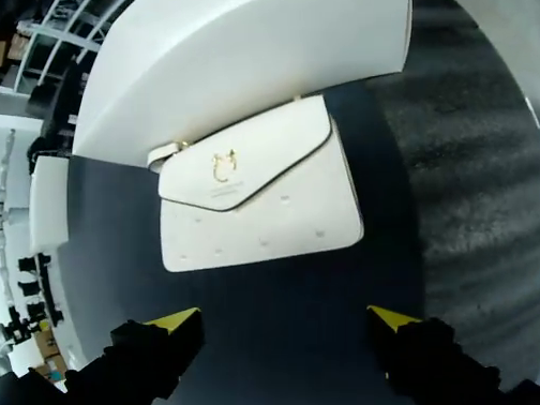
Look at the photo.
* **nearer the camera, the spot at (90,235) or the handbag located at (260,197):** The handbag located at (260,197)
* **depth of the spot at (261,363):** 0.234 m
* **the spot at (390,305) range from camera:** 0.183 m
